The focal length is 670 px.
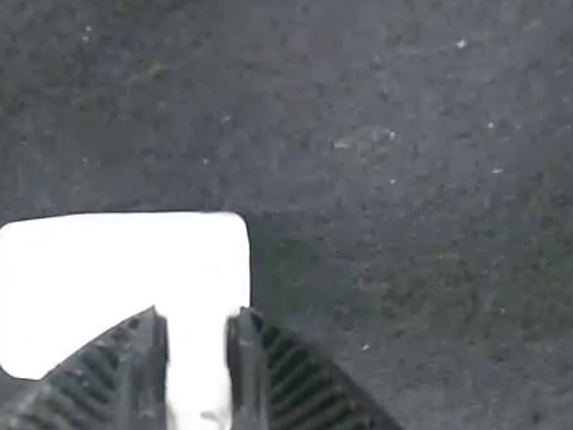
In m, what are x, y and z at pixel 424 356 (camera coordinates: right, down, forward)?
(0.029, 0.030, 0.142)

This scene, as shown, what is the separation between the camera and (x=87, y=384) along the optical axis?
3.99 inches

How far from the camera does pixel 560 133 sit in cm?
11.7

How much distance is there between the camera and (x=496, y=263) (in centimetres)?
13.0

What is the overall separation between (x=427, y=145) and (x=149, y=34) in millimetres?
50

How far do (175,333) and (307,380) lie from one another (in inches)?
1.13

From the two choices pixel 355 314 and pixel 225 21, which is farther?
pixel 355 314

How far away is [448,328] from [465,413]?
0.080 ft

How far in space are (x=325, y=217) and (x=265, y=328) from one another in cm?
2.3

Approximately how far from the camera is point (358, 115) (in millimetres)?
115

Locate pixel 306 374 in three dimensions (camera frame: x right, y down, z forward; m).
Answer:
(0.003, 0.026, 0.108)

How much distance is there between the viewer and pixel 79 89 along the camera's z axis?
11.2 cm

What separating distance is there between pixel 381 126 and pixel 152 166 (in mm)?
41

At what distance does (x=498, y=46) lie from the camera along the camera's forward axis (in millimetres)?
110

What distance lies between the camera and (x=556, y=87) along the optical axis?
11.3 centimetres

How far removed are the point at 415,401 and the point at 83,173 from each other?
8.6 centimetres

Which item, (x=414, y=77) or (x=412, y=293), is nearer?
(x=414, y=77)

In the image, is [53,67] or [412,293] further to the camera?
[412,293]

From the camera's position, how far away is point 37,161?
0.118 metres

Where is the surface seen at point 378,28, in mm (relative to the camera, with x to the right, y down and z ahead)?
(14, -29, 108)

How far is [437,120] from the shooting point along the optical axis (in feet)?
0.378
